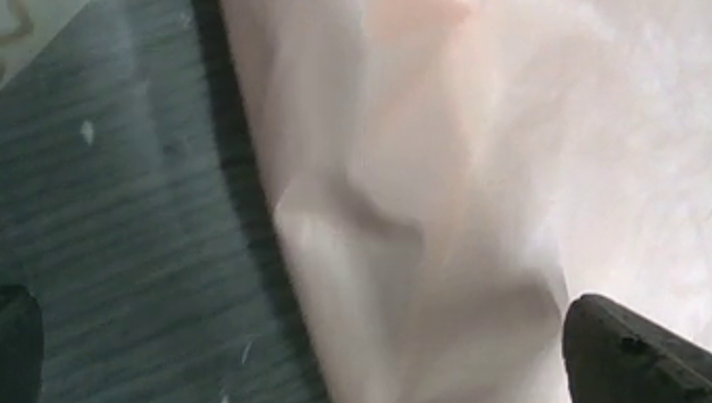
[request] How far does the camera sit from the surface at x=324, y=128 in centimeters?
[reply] 13.6 centimetres or so.
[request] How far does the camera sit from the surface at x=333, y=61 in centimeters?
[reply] 13.3 centimetres or so.
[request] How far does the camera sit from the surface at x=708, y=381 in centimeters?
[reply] 10.6 centimetres or so.
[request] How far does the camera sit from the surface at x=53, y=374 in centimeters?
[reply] 15.0 centimetres or so.
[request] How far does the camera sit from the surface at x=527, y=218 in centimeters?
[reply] 14.5 centimetres or so.
